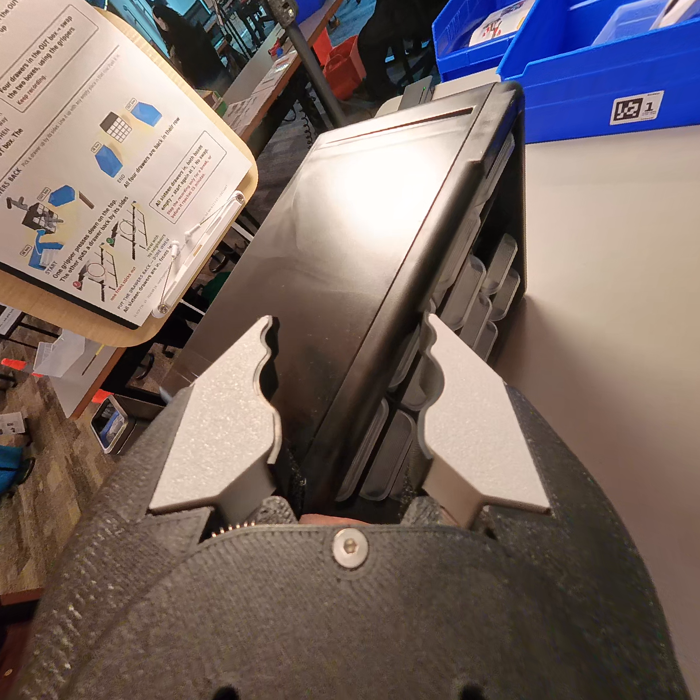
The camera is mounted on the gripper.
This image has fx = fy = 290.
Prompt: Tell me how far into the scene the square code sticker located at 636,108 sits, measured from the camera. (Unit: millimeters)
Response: 323 mm

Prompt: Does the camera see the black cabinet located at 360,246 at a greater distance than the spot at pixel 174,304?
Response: no

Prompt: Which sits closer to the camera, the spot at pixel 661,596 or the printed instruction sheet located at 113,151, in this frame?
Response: the spot at pixel 661,596

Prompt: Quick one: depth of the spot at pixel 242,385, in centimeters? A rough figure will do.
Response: 9 cm

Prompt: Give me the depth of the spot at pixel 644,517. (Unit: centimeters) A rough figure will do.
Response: 22 cm

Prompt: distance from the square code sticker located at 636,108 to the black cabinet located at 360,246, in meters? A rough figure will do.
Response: 0.40 m

